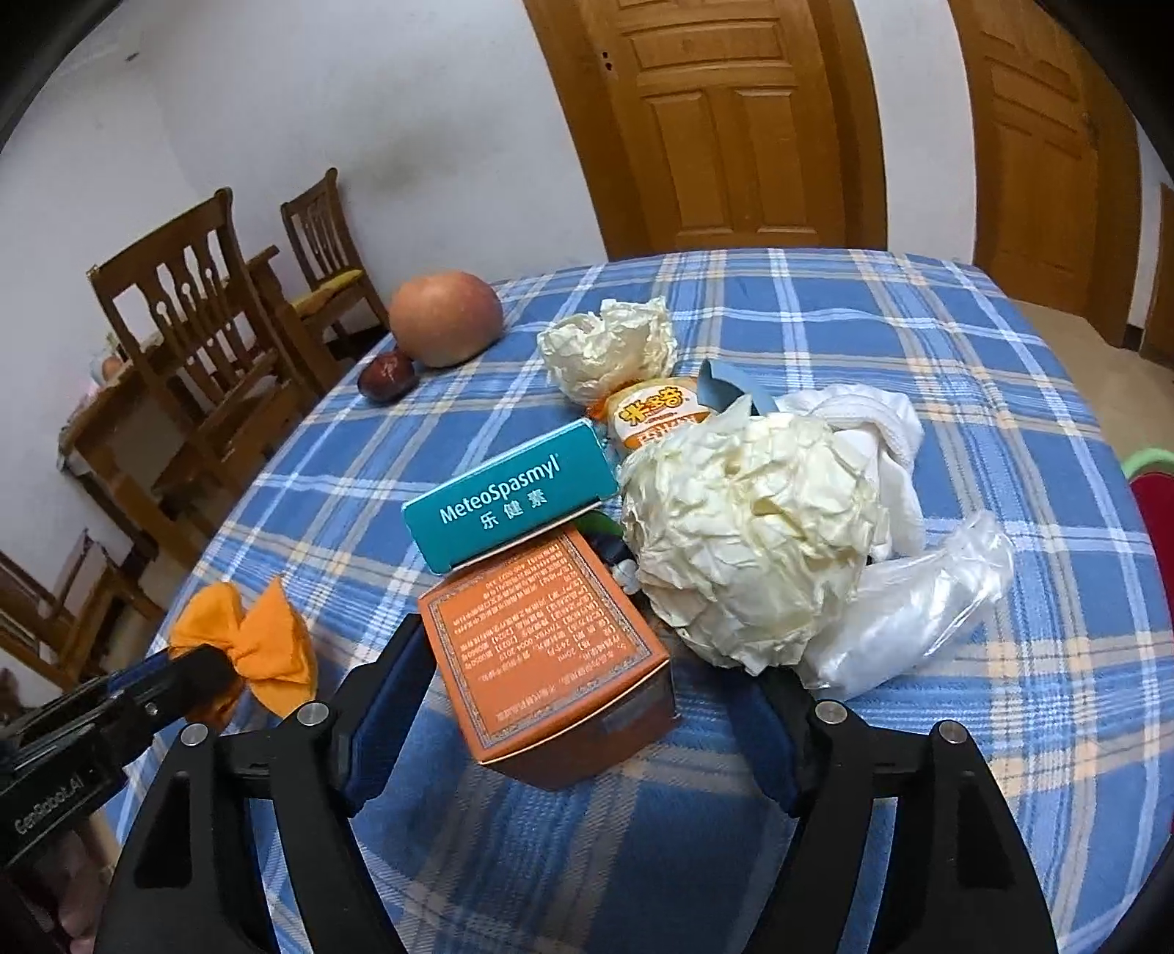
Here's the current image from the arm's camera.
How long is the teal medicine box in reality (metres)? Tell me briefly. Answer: close to 0.048 m
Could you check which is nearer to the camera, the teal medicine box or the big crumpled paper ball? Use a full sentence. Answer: The big crumpled paper ball is closer to the camera.
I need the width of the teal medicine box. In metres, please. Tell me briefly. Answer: It measures about 0.018 m.
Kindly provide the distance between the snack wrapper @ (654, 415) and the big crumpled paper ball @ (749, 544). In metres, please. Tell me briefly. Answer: roughly 0.101 m
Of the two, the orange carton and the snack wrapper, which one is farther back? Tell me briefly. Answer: The snack wrapper is the more distant one.
